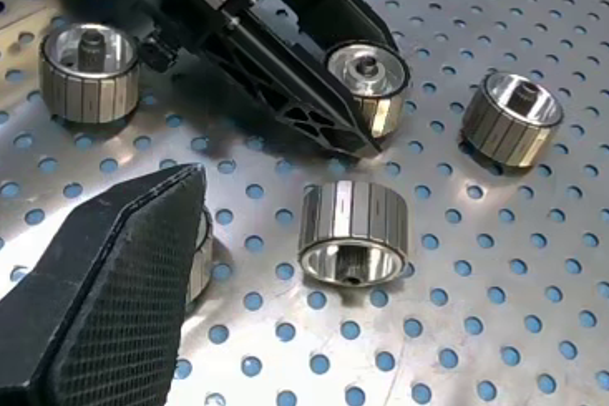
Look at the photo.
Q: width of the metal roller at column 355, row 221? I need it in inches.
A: Close to 1.3in.
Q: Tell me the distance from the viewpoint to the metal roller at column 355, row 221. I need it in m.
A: Somewhere near 0.200m.
